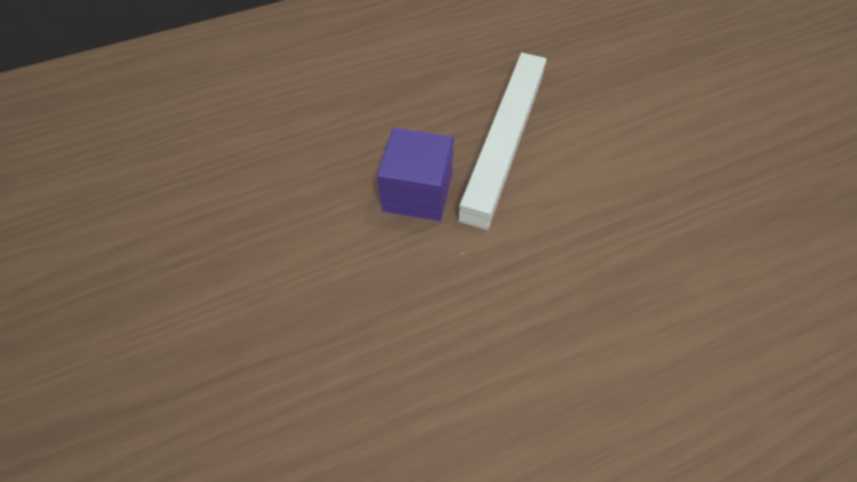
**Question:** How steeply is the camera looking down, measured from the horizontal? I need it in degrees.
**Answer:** 59 deg

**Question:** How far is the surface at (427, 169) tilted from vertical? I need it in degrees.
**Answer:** 90 deg

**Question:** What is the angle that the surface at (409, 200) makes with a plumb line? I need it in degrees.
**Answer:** 0 deg

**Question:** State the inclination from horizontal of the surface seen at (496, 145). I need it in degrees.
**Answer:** 0 deg

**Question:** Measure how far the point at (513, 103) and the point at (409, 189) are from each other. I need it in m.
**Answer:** 0.11m

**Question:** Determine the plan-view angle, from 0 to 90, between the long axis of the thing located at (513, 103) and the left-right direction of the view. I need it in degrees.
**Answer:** 70 deg

